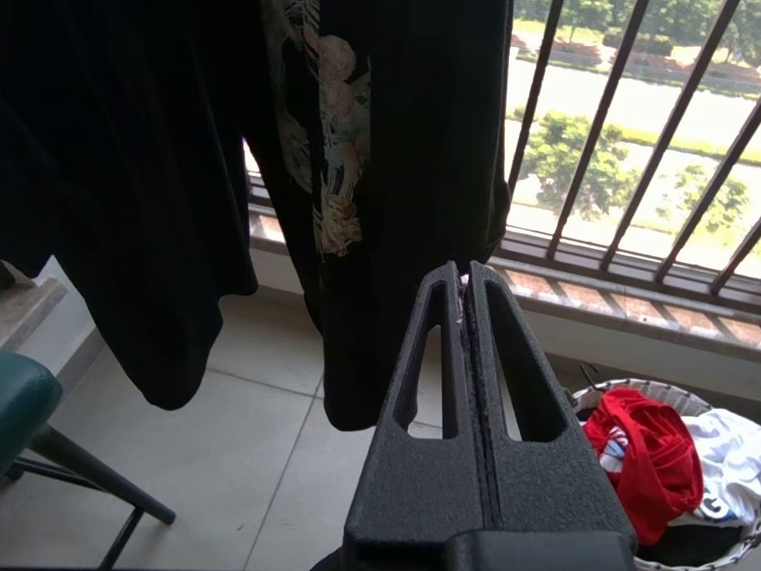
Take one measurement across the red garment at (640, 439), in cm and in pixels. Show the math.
Actual span ≈ 24.6 cm
Endpoints: (615, 387), (677, 516)
Apparent span = √((677 − 615)² + (516 − 387)²) = 143 px
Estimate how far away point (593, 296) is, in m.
1.312
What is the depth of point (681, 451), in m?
0.869
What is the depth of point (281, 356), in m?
1.406
